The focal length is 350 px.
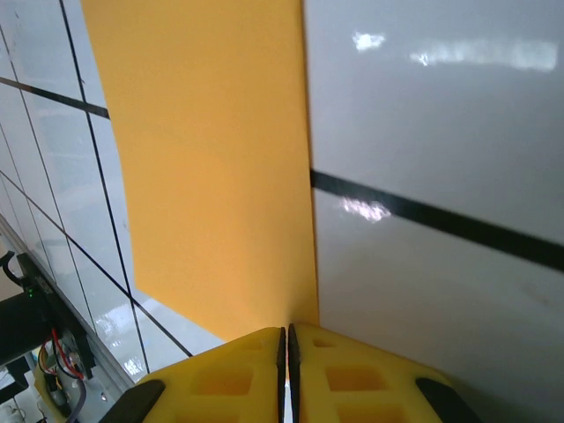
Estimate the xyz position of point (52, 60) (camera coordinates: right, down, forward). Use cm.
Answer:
(-10.1, -6.8, 15.2)

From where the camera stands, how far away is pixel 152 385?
62mm

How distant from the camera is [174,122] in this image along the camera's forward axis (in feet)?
0.328

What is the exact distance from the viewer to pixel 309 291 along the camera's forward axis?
0.275ft

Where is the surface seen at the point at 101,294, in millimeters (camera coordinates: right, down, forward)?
(-122, 54, 235)

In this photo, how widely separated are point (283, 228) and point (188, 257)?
2.08 inches

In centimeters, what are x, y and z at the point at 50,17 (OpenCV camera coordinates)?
(-9.2, -7.9, 13.7)

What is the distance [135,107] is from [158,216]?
39mm

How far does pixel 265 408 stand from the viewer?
0.057m

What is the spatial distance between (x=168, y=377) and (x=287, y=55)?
0.064 metres

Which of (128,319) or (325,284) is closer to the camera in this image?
(325,284)

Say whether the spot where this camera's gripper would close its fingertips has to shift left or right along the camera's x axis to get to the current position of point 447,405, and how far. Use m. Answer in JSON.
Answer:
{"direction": "right", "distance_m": 0.024}

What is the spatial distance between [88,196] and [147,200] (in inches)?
2.85

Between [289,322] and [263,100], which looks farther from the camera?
[289,322]

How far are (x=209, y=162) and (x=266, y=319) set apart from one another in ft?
0.156

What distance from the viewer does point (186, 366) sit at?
0.225 ft

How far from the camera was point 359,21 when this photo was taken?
0.054 meters

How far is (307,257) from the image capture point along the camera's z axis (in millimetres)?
81

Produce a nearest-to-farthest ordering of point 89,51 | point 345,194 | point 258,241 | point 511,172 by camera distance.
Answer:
1. point 511,172
2. point 345,194
3. point 258,241
4. point 89,51

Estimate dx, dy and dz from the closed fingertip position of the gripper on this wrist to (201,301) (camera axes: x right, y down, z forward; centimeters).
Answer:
(-3.2, -0.3, 3.4)

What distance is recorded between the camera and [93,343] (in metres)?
0.318

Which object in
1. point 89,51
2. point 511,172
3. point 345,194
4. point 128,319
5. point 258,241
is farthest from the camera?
point 128,319

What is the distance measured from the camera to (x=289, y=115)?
0.070m

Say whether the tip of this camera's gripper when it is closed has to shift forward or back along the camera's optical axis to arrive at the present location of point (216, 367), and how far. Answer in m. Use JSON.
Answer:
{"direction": "back", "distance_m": 0.023}

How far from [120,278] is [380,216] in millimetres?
170

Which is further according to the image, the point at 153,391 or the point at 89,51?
the point at 89,51

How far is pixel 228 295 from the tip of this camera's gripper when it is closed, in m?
0.028
